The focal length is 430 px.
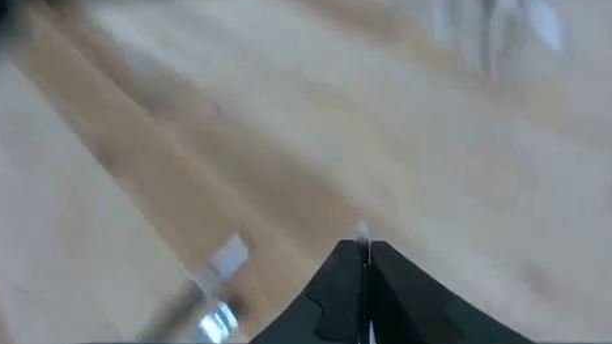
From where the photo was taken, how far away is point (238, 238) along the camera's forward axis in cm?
21.6

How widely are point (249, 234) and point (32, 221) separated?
14.5cm

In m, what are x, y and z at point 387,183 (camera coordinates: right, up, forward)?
(0.041, -0.006, 0.212)

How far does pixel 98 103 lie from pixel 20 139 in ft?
0.20

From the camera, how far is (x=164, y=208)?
240 millimetres

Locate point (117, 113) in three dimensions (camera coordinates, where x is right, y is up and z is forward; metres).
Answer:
(-0.131, 0.041, 0.299)

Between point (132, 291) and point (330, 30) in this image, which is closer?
point (132, 291)

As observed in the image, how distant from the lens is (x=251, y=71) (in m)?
0.29

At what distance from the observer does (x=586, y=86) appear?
21.4cm

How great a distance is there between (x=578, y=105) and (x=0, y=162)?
0.36 m

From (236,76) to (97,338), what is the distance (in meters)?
0.17

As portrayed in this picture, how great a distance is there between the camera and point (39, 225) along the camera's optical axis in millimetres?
257

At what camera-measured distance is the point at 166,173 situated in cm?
25.4

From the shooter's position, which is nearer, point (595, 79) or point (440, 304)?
point (440, 304)

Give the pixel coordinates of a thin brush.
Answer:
(360, 325)

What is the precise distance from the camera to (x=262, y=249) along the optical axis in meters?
0.21

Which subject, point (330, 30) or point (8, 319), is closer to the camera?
point (8, 319)

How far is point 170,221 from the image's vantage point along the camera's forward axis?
9.21 inches
